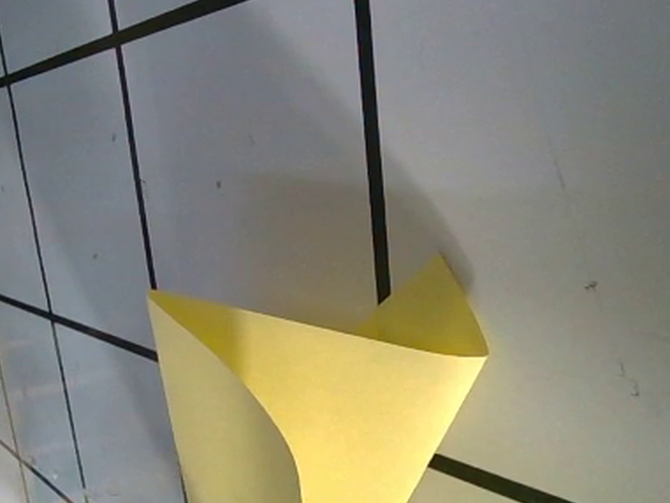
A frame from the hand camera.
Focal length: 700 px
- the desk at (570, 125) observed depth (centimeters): 10.8
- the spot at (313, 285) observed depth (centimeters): 16.0
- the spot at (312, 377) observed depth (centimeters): 12.9
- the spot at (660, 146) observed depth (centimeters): 10.0
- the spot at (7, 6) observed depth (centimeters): 26.1
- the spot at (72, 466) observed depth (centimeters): 31.6
